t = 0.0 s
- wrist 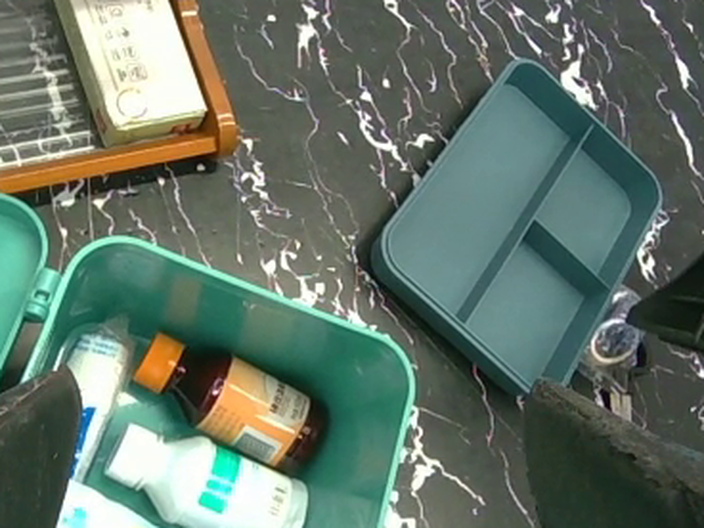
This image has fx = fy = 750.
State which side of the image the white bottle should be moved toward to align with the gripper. right
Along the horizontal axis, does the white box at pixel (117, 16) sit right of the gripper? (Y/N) N
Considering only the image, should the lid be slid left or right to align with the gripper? right
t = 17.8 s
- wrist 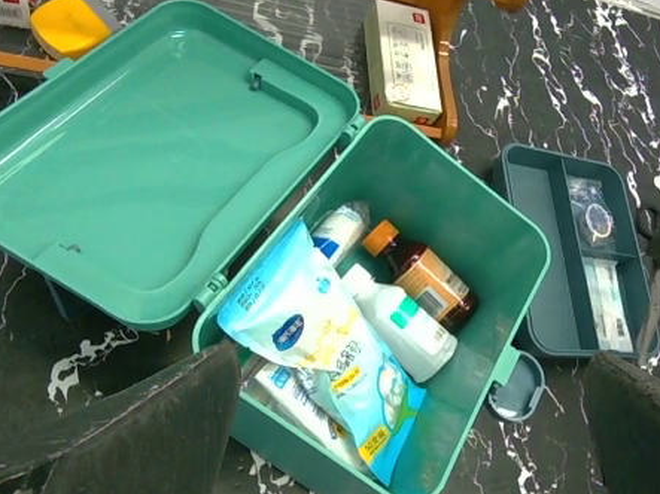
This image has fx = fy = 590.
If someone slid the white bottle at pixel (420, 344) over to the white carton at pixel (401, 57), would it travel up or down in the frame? up
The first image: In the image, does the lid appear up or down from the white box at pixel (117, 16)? down
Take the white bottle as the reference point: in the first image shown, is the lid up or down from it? up
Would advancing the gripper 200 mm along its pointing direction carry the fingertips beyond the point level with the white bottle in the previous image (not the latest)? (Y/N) Y
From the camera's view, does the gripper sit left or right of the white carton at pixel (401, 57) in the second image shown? right
